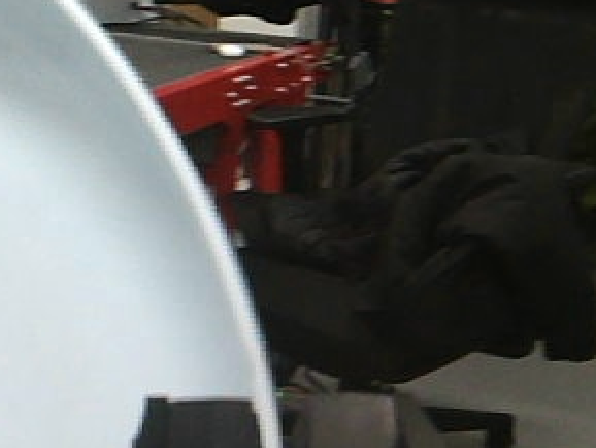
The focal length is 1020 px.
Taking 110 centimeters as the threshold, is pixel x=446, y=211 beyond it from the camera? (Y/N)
Y

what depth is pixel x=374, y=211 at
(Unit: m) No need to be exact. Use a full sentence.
Looking through the camera, pixel x=374, y=211 is about 1.87 meters away.

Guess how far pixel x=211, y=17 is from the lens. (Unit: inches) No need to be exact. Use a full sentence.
The range from the camera to pixel x=211, y=17 is 94 inches.

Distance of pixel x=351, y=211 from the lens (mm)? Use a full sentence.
The range from the camera to pixel x=351, y=211 is 1939 millimeters.

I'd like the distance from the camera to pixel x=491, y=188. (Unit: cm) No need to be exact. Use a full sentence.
Pixel x=491, y=188 lies at roughly 160 centimeters from the camera.

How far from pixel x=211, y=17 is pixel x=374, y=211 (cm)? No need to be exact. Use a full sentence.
The distance separating pixel x=374, y=211 and pixel x=211, y=17 is roughly 78 centimeters.

